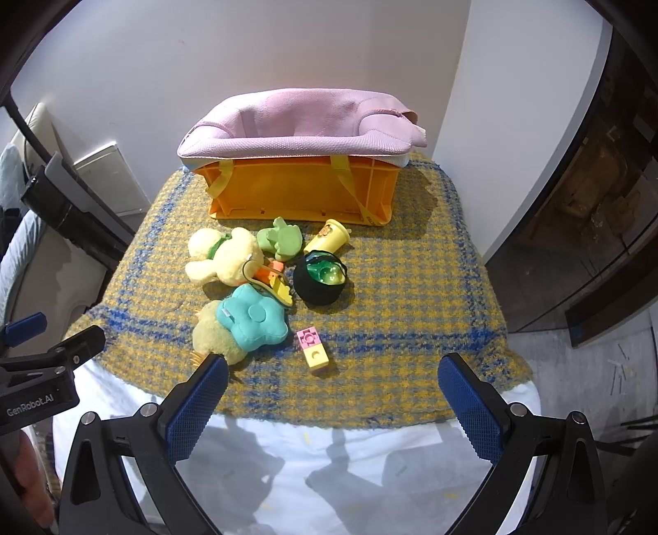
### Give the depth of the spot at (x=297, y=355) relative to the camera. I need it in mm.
263

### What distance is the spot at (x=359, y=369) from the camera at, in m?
0.258

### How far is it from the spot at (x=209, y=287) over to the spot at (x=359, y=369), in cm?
21.5

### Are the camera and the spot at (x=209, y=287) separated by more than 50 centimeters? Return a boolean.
false

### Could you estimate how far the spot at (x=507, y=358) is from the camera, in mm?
246

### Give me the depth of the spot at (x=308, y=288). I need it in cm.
27.9

